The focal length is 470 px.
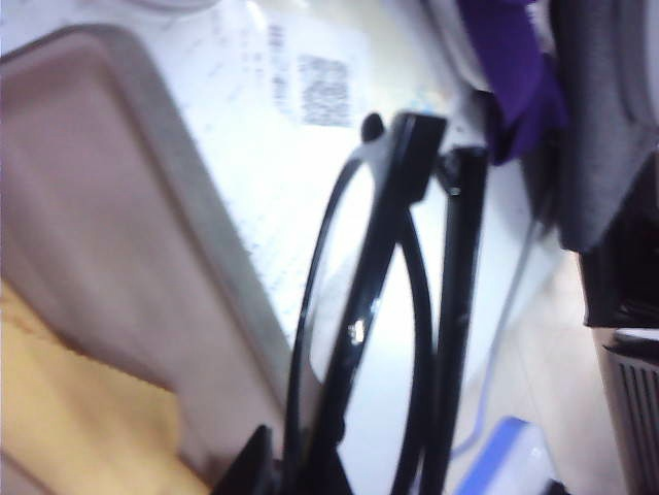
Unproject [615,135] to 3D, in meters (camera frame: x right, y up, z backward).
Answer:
(0.197, 0.080, -0.334)

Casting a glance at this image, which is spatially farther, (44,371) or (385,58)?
(385,58)

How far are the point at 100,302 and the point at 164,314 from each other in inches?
0.74

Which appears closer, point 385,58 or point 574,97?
point 385,58

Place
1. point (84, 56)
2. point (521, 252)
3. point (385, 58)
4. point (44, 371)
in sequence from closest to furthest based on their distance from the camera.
point (84, 56), point (44, 371), point (385, 58), point (521, 252)

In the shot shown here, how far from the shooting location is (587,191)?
0.322 meters

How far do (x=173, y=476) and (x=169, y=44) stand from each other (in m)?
0.150

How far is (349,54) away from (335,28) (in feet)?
0.042

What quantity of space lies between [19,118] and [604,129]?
1.061 ft

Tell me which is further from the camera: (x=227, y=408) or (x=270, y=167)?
(x=270, y=167)

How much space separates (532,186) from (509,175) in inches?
1.37

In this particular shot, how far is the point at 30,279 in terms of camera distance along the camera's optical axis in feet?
0.433

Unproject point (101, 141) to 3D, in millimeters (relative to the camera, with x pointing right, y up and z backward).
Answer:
(-64, 29, -126)

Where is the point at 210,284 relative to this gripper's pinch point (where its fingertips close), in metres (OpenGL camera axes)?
(-0.031, 0.027, -0.054)

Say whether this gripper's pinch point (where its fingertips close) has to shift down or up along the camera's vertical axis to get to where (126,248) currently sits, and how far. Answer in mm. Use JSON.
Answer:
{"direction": "up", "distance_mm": 38}

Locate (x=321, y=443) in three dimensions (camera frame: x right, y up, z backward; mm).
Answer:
(-3, -34, -81)

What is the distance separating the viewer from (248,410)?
0.172 m

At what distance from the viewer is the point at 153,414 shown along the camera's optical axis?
15.6cm

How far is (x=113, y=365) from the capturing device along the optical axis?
5.86 inches

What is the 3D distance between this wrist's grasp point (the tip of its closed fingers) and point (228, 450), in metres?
0.094

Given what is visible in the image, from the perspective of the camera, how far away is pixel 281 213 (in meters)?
0.199

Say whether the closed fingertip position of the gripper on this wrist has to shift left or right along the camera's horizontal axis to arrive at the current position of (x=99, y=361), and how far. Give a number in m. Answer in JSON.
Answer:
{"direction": "left", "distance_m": 0.064}

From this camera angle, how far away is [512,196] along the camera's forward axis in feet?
1.104

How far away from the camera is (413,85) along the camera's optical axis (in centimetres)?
25.0

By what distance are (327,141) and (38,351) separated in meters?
0.136

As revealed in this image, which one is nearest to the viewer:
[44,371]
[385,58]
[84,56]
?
[84,56]

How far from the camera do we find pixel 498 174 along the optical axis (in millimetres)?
323
